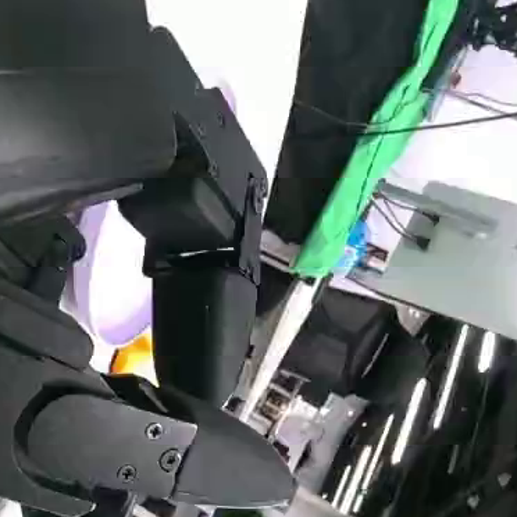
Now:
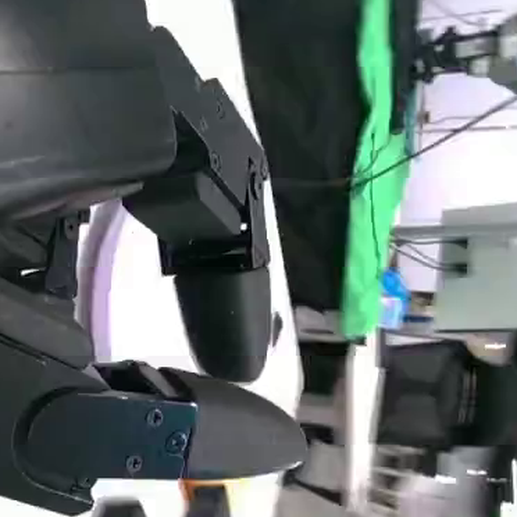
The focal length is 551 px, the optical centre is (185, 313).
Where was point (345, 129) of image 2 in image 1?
[382, 73]
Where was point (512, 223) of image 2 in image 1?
[485, 217]
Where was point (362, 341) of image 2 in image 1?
[309, 281]
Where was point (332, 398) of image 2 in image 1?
[263, 321]
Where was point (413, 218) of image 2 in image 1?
[400, 177]
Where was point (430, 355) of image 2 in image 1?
[360, 307]
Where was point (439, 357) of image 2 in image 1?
[367, 313]
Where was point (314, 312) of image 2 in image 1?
[280, 239]
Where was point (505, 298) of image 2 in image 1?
[448, 284]
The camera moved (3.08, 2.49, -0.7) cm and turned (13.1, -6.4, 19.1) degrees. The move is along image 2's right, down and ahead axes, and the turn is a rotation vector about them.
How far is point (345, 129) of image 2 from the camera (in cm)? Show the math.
Match in image 1: (382, 73)
Lens distortion: small
Without the rotation = (382, 73) rotated by (-13.1, 6.4, -19.1) degrees = (367, 146)
Shift in x = 367 − 345 = 22 px
Pixels from centre = 367 − 185 = 182 px
Depth = (focal length × move right − pixels from centre × move ahead) / shift = (551 × 3.08 − 182 × (-0.7)) / 22 = (1697.08 − (-127.4)) / 22 = 1824.48 / 22 = 82.9 cm
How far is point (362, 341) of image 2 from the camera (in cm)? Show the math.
Match in image 1: (309, 281)
Lens distortion: small
Without the rotation = (309, 281) rotated by (-13.1, 6.4, -19.1) degrees = (379, 356)
Shift in x = 379 − 362 = 17 px
Pixels from centre = 379 − 185 = 194 px
Depth = (focal length × move right − pixels from centre × move ahead) / shift = (551 × 3.08 − 194 × (-0.7)) / 17 = (1697.08 − (-135.8)) / 17 = 1832.88 / 17 = 107.8 cm
